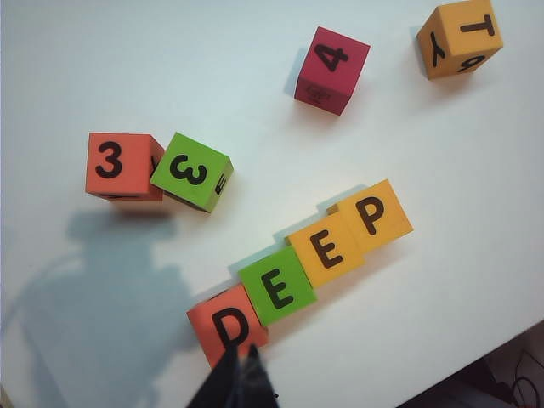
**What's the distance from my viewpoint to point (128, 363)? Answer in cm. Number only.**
35

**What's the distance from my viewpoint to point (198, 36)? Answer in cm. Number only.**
39

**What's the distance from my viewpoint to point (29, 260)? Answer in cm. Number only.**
36

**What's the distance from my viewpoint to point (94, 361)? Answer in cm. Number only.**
35

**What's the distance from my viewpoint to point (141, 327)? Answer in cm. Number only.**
36

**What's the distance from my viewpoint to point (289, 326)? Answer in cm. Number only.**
36

